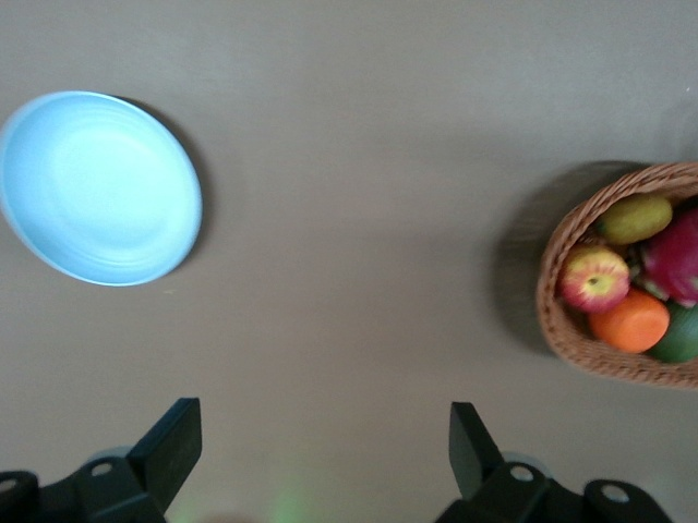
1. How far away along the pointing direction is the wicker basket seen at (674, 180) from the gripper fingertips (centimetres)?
24.9 centimetres
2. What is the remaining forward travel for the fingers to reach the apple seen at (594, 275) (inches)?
10.5 inches
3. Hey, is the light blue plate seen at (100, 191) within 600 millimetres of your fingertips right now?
Yes
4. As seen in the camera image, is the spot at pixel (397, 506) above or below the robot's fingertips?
Below
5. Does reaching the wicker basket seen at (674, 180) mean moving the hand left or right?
Right
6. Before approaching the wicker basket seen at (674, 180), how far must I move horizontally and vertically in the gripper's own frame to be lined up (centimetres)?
Right: 31.8 centimetres, up: 12.3 centimetres
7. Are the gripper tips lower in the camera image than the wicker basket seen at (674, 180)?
Yes
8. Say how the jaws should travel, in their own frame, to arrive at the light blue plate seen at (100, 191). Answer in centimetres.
Left: 25.6 centimetres, up: 11.7 centimetres, forward: 29.0 centimetres
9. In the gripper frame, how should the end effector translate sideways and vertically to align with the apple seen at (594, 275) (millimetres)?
Right: 256 millimetres, up: 30 millimetres
